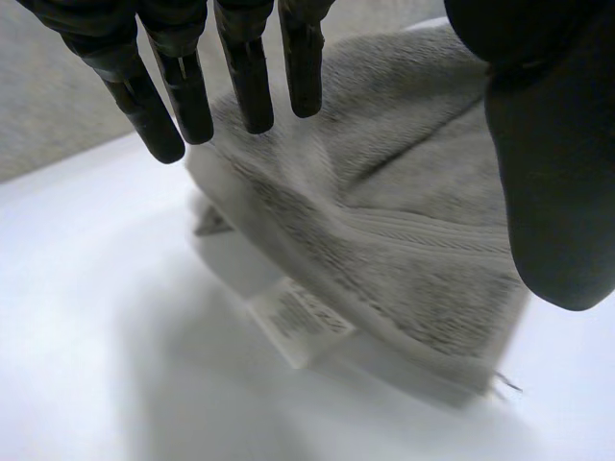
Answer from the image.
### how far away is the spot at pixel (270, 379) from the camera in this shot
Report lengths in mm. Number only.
256

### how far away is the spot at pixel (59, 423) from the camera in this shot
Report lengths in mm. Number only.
245

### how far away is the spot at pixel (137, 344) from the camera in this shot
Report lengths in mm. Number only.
285

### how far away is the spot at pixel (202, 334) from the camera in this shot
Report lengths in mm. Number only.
288

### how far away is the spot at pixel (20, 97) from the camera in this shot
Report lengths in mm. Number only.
578

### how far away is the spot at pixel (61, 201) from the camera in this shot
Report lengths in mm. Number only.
454

